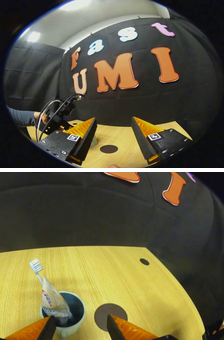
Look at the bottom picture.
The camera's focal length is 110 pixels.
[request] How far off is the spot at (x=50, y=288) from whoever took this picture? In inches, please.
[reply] Maybe 4.8 inches.
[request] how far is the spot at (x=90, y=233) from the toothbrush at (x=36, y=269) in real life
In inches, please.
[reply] ~13.8 inches
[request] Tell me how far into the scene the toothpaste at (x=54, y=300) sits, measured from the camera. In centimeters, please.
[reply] It's 12.2 centimeters away.
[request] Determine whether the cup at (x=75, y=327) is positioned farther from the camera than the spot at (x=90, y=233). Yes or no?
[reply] No.
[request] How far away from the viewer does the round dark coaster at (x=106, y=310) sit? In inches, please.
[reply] The camera is 10.2 inches from the round dark coaster at (x=106, y=310).
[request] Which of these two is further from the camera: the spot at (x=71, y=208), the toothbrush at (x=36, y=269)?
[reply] the spot at (x=71, y=208)
